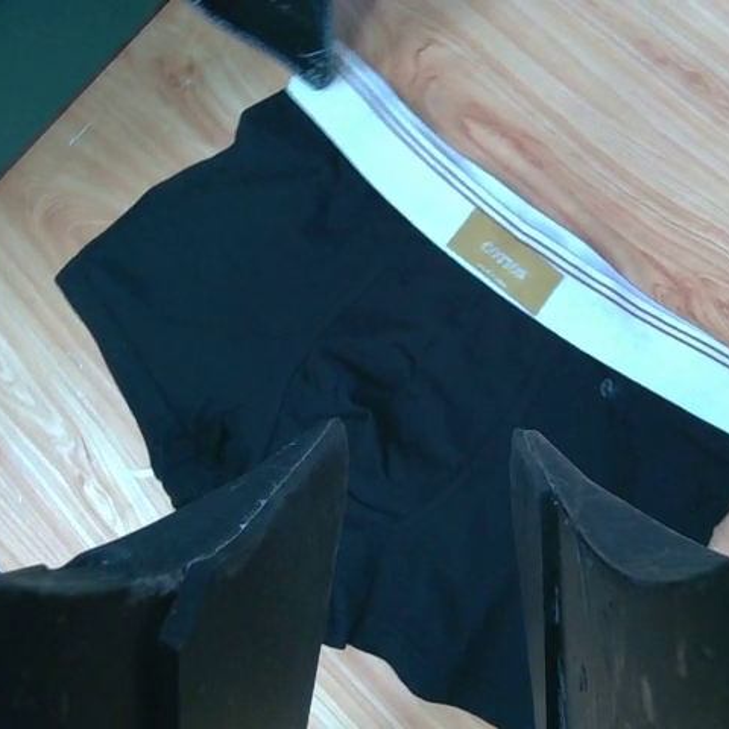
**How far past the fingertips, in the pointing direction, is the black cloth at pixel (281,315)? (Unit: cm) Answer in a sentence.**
Measured along the approach axis, the fingertips are short of the black cloth at pixel (281,315) by 15.2 cm.

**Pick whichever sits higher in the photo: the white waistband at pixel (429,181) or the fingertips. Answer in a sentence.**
In the photo, the white waistband at pixel (429,181) appears higher than the fingertips.

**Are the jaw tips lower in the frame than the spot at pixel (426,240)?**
Yes.

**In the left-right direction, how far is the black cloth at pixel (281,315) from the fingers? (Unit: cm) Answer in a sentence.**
Measured sideways from the fingers, the position of the black cloth at pixel (281,315) is 8.3 cm to the left.

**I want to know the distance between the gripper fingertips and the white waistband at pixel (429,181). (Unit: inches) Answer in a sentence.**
Right now, the white waistband at pixel (429,181) is 8.0 in from the gripper tips.

